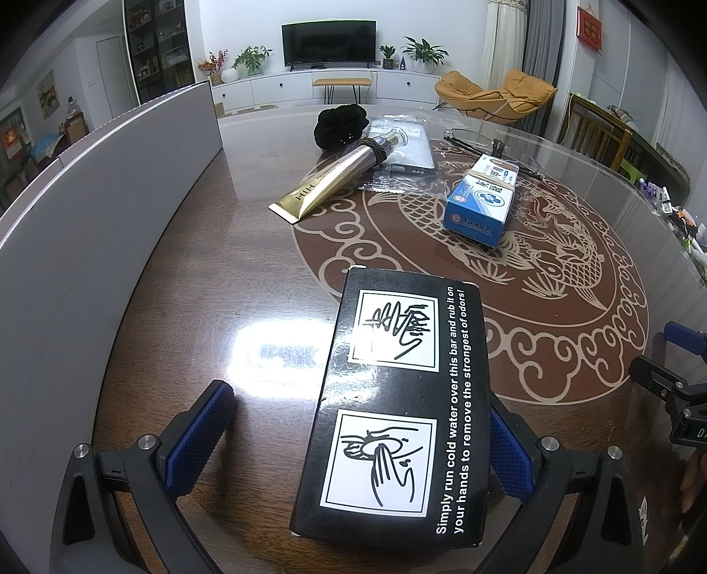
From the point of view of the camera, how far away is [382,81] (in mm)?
2095

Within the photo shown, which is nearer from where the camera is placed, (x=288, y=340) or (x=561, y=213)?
(x=288, y=340)

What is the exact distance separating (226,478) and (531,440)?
4.62 inches

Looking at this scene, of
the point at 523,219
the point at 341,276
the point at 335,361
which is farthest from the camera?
the point at 523,219

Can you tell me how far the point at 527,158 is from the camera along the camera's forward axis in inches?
12.72

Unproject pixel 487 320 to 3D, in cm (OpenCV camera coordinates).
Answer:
(7.5, 1.8, 14.0)

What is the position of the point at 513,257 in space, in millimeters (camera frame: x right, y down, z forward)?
(115, -23, 174)

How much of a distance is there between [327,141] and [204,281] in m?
0.19

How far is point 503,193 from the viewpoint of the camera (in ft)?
0.60

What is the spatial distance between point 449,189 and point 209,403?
24.0 centimetres

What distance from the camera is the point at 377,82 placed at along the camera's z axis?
6.930 feet

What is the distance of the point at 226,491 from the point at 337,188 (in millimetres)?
212

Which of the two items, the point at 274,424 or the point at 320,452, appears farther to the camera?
the point at 274,424

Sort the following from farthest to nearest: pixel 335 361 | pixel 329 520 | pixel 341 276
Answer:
1. pixel 341 276
2. pixel 335 361
3. pixel 329 520

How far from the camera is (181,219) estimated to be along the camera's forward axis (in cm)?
20.1

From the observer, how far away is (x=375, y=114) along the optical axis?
39.2 centimetres

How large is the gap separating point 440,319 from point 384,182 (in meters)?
0.16

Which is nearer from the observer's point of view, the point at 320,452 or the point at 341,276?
the point at 320,452

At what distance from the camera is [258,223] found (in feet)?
0.63

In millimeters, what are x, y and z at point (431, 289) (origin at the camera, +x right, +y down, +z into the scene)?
(31, 1, 107)

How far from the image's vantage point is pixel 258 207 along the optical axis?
205 mm

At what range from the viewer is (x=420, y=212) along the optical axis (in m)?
0.20

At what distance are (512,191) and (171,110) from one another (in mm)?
301
